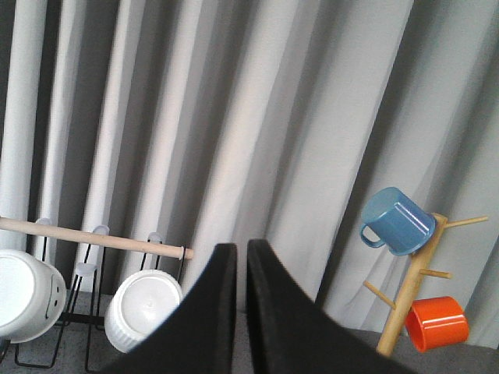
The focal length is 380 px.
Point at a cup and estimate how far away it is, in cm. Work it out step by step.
Position in the image: (404, 227)
Endpoints: (366, 204), (420, 246)
Size in pixels = √((420 − 366)² + (246 − 204)²) = 68 px
True size ≈ 10.0 cm
Distance = focal length × true size ÷ size in pixels = 380 × 10.0 ÷ 68 = 55.9 cm
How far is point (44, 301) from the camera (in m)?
0.39
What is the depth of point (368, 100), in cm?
58.8
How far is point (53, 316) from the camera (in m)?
0.42
